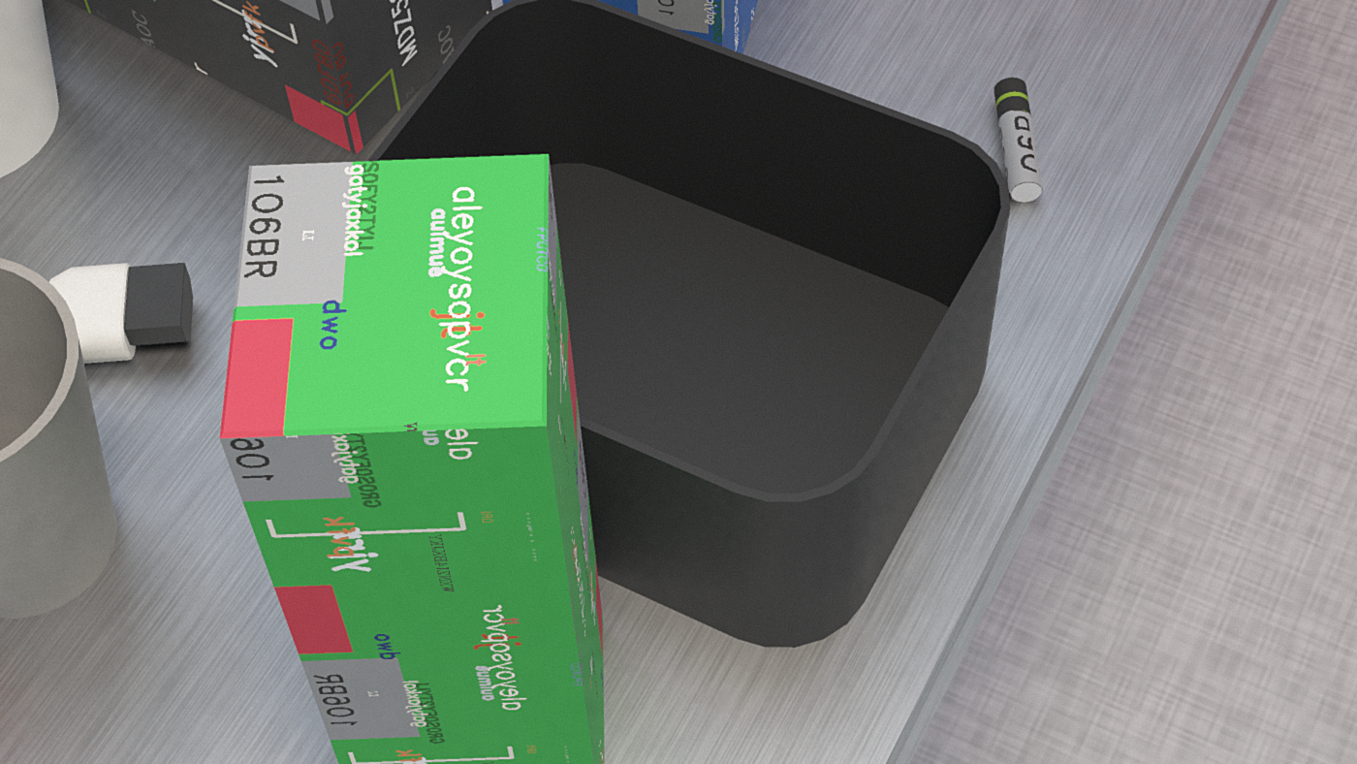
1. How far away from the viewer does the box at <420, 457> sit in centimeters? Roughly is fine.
41
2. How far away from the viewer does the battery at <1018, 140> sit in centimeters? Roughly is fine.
69
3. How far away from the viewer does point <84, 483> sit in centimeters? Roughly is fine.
58
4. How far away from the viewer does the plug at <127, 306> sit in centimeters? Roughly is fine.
66
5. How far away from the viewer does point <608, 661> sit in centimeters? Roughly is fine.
60
